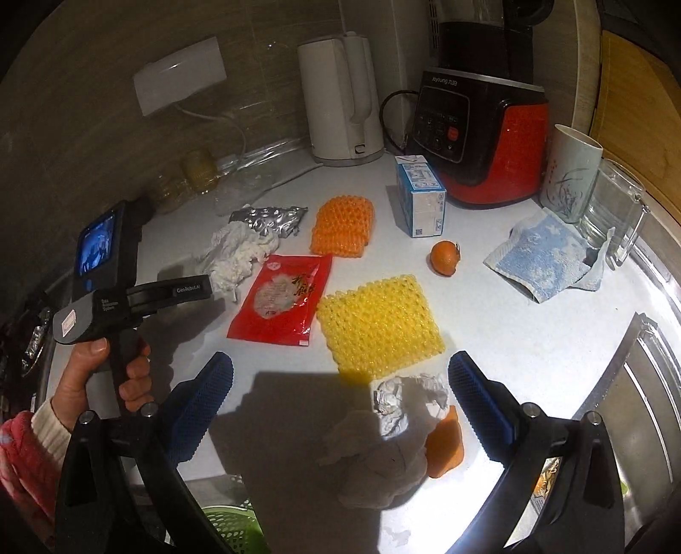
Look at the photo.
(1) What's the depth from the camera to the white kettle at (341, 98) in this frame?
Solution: Around 360 millimeters.
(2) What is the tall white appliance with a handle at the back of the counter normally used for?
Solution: It is an electric kettle, used for boiling water.
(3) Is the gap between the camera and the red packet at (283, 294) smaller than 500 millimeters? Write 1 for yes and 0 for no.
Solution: 1
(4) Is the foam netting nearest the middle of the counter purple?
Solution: No, it's yellow.
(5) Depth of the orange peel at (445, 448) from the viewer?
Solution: About 143 millimeters from the camera.
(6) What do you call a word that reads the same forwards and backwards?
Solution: A palindrome.
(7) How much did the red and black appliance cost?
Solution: Can't tell from the photo.
